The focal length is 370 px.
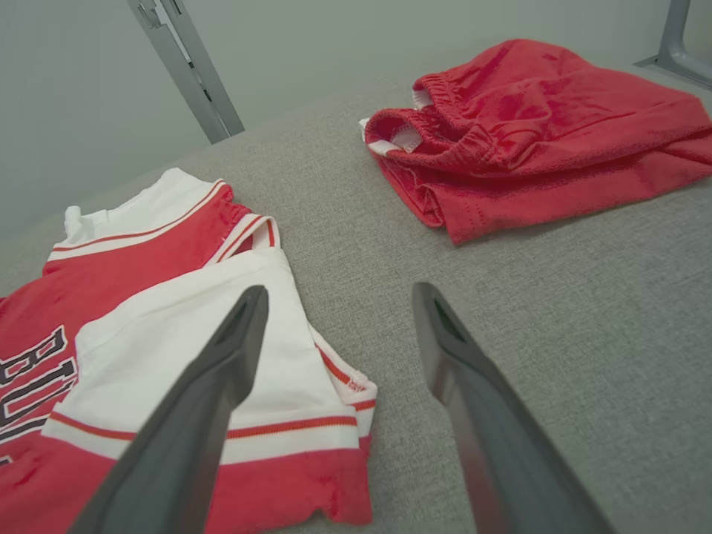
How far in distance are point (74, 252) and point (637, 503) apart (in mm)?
360

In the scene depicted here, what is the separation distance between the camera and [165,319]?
195 millimetres

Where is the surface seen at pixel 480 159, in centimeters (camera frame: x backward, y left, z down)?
(-18.9, -6.3, -5.4)

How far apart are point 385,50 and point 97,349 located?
0.70 m

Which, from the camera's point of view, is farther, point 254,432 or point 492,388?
point 254,432

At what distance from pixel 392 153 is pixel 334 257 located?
0.266 ft

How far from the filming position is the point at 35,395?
203 millimetres

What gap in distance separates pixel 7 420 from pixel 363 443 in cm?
21.7

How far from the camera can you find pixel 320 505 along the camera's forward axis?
0.14 meters

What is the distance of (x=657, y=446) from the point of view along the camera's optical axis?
13.8 centimetres

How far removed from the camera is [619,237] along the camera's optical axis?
0.19m

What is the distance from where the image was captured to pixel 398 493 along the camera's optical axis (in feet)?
0.48

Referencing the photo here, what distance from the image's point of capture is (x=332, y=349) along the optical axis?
17.3 cm

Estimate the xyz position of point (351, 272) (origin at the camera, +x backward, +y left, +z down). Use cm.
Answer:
(-21.3, 0.2, 0.3)

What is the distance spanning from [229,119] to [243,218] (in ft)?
1.75

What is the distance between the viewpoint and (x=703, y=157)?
0.20 metres

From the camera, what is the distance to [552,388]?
157 millimetres

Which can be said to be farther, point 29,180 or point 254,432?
point 29,180

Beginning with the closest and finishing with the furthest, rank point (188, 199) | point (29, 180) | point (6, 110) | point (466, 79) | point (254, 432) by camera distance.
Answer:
point (254, 432) → point (466, 79) → point (188, 199) → point (6, 110) → point (29, 180)

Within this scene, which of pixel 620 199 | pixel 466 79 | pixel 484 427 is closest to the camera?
pixel 484 427

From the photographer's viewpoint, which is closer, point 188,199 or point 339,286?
point 339,286

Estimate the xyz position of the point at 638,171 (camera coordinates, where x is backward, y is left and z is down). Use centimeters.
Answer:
(-20.0, -14.8, -5.0)

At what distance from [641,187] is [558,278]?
7.2 cm
